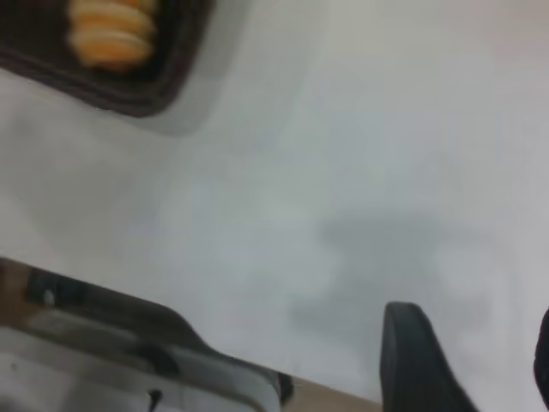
What is the depth value of the surface at 275,264?

Approximately 17.7 inches

please estimate depth for the surface at 81,161

Approximately 18.2 inches

the camera and the surface at 383,24 less than 7 inches apart? Yes or no?

No

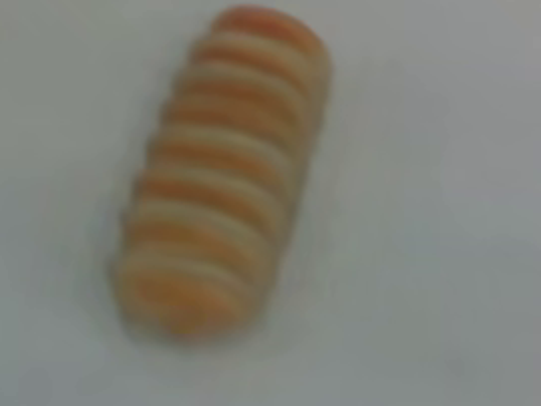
What is the depth value of the bread at 226,171?

Approximately 18.1 inches

please estimate depth for the surface at 431,171

Approximately 20.3 inches

the camera and the surface at 487,83 less than 27 inches apart? Yes or no?

Yes

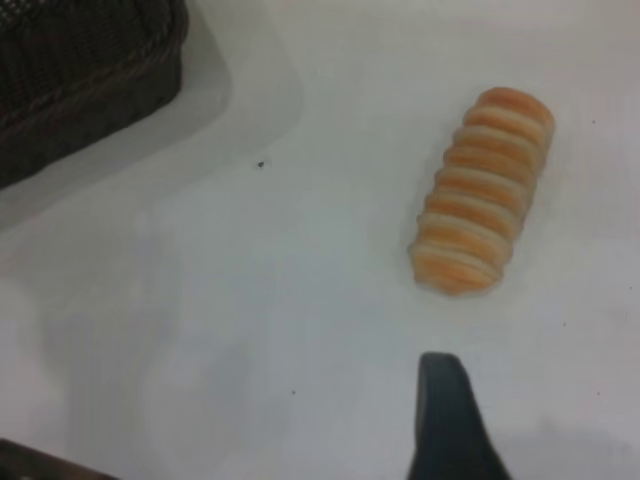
What is the depth value of the bread at 484,191?

Approximately 14.9 inches

please estimate depth for the surface at 52,434

Approximately 17.0 inches

the camera and the surface at 47,396 less than 30 inches apart? Yes or no?

Yes

